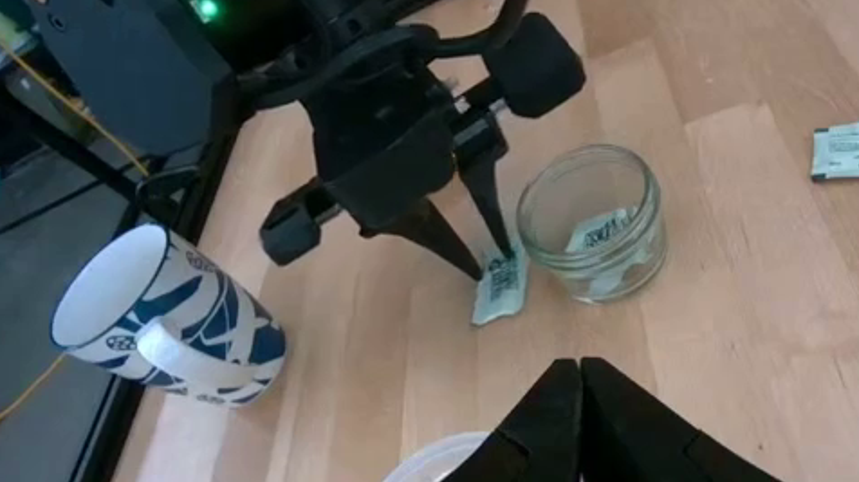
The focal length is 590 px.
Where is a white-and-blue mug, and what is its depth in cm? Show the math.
Location: (166, 325)
Edges: (140, 381), (214, 264)
Span in the image = √((214 − 140)² + (381 − 264)²) = 138 px
Real span ≈ 7.7 cm
Distance = focal length × real span / span in the image = 590 × 7.7 / 138 = 32.9 cm
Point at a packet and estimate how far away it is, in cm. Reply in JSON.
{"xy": [502, 291], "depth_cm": 34.1}
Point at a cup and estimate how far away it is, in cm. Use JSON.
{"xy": [594, 222], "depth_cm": 31.6}
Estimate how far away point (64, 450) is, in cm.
203.1
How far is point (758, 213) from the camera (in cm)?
29.7
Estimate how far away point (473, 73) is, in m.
0.489
